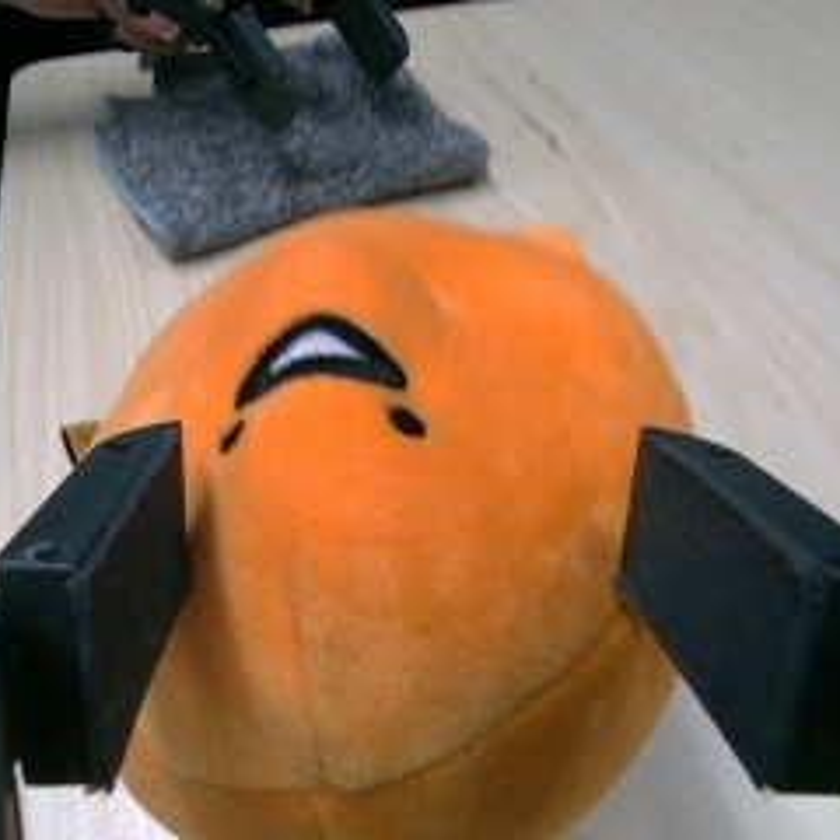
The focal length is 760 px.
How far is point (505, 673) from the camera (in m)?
0.090
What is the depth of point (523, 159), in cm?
36.1
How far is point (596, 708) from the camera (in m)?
0.097
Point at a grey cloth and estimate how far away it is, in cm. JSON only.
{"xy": [215, 180], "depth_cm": 31.6}
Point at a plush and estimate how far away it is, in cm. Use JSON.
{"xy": [411, 376], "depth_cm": 10.0}
